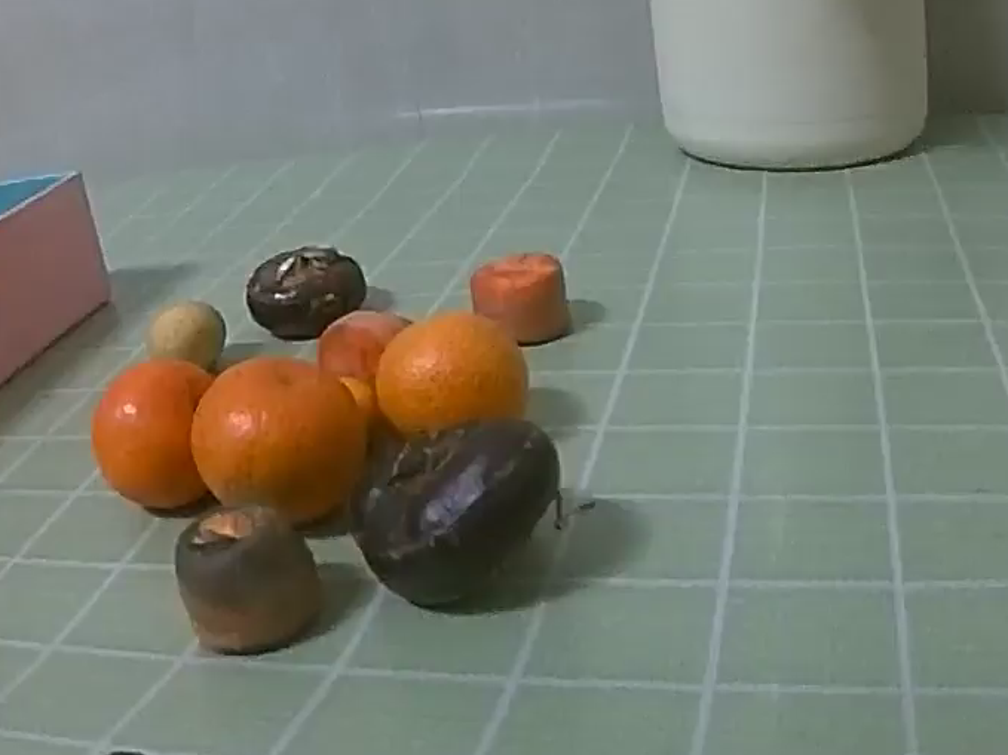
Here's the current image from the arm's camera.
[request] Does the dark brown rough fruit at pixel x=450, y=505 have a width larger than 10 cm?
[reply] nope
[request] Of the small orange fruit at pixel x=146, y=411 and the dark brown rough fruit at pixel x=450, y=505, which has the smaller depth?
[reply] the dark brown rough fruit
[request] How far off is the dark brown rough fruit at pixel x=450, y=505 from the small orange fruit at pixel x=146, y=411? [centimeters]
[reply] 9.9 cm
